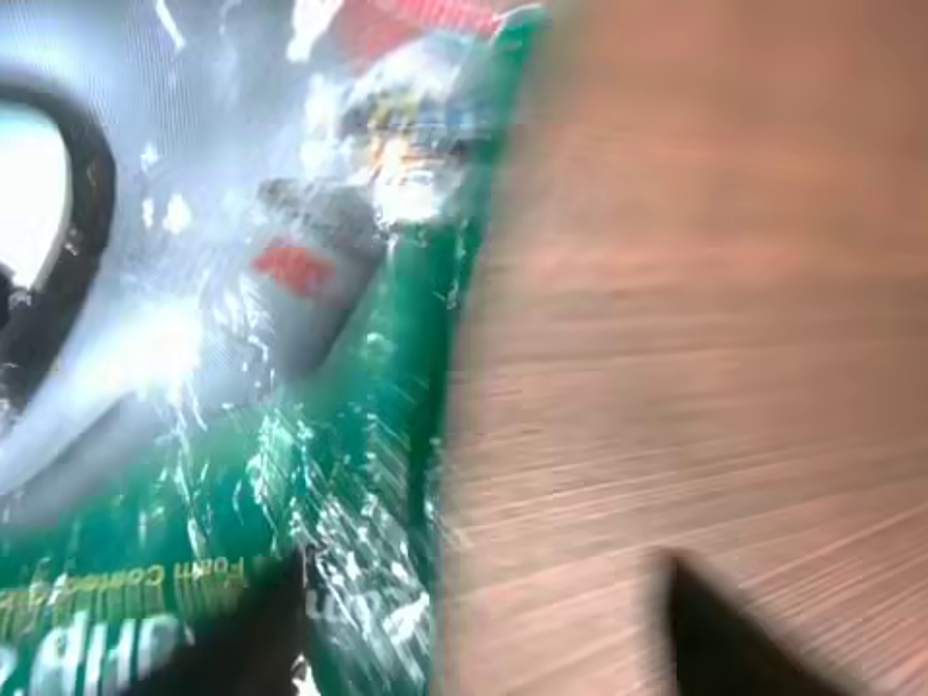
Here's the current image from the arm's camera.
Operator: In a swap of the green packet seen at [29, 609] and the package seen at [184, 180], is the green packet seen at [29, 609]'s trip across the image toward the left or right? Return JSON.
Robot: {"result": "right"}
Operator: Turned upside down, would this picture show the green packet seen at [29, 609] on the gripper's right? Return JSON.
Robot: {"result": "yes"}
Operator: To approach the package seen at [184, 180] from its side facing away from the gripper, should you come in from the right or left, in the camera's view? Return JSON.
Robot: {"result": "left"}
